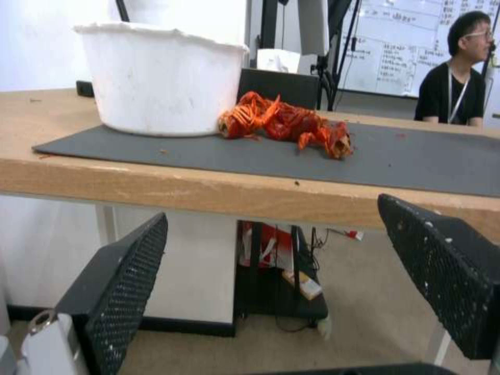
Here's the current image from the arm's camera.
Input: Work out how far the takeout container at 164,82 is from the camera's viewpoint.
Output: About 28.9 cm.
